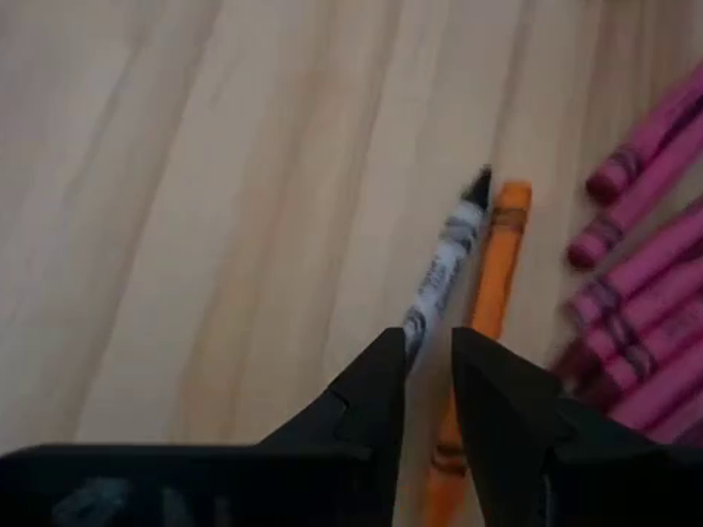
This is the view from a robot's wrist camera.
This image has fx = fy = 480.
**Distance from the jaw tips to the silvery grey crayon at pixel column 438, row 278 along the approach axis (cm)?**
About 1.6 centimetres

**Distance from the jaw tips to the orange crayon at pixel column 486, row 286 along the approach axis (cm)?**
About 1.5 centimetres

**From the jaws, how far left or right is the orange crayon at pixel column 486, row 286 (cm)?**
Right: 1.3 centimetres

